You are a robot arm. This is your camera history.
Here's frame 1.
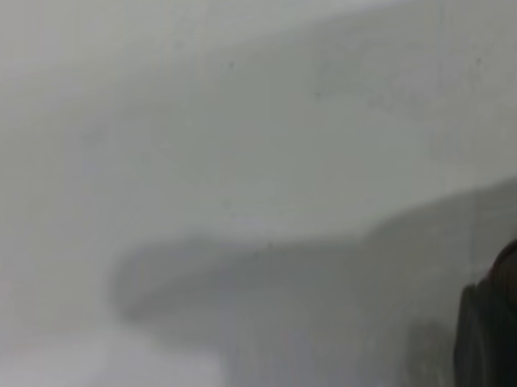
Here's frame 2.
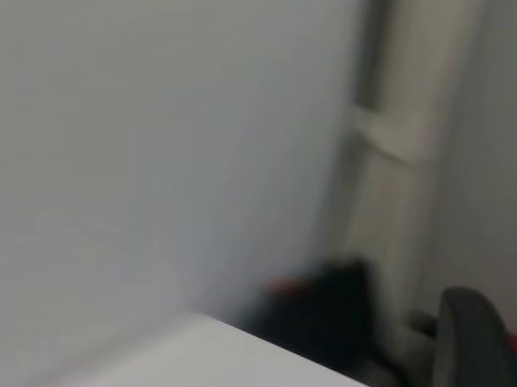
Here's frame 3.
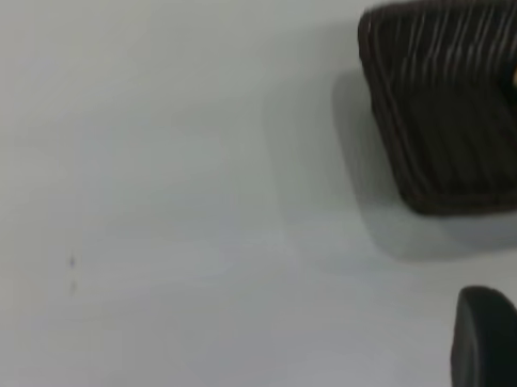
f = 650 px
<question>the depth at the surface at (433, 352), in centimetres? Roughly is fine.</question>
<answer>50 centimetres</answer>
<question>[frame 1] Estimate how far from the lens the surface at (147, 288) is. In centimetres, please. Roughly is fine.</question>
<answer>20 centimetres</answer>
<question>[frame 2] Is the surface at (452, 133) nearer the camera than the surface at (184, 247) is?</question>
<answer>No</answer>
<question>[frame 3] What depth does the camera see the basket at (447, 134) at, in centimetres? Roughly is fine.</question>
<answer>58 centimetres</answer>
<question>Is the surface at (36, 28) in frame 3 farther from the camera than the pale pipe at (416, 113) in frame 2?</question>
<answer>No</answer>
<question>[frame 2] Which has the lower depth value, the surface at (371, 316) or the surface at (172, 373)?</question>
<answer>The surface at (172, 373)</answer>
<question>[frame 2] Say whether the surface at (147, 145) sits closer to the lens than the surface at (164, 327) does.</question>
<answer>Yes</answer>
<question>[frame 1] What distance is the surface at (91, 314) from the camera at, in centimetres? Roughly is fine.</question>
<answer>20 centimetres</answer>
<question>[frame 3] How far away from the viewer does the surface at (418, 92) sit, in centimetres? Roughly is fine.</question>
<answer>60 centimetres</answer>
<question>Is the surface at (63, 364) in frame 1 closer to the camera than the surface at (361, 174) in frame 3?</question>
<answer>Yes</answer>
